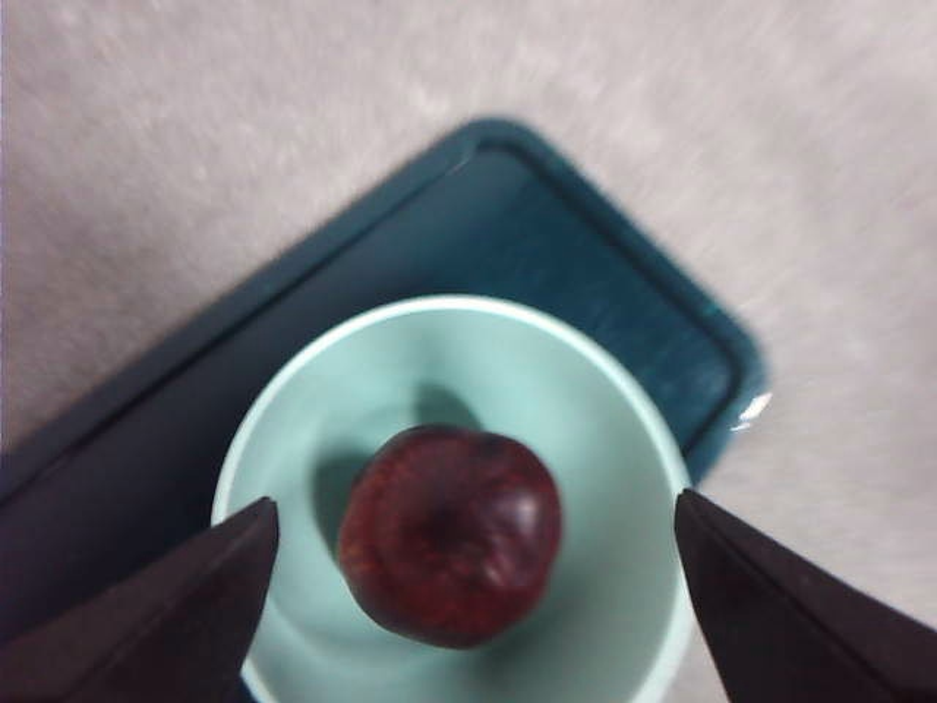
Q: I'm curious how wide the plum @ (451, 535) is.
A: around 6.2 cm
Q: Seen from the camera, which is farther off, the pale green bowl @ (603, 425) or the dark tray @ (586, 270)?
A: the dark tray
